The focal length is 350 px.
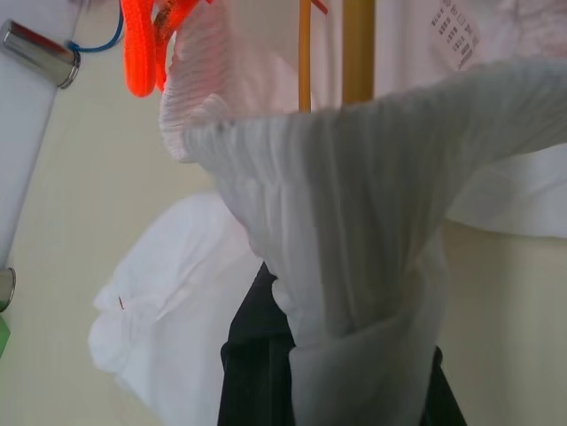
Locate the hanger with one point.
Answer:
[304,54]

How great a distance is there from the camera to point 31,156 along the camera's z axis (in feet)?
1.729

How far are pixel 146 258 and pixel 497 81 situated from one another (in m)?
0.264

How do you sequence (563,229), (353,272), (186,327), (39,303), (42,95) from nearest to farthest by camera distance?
(353,272), (563,229), (186,327), (39,303), (42,95)

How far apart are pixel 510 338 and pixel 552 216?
5.4 centimetres

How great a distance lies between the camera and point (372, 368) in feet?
0.204

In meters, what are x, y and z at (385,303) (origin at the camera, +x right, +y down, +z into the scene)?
(0.019, 0.016, 0.064)

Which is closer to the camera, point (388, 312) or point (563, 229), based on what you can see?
point (388, 312)

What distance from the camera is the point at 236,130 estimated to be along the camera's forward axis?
0.065 metres

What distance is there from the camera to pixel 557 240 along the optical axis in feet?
0.483

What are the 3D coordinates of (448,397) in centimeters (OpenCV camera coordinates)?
(3.1, 3.5, 6.6)

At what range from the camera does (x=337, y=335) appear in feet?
0.208

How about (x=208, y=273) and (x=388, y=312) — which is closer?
(x=388, y=312)

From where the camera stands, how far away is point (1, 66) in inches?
19.13

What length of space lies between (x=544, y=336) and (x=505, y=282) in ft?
0.082

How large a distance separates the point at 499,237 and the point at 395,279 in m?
0.123

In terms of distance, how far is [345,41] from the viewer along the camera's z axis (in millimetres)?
69

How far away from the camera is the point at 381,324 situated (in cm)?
6.2
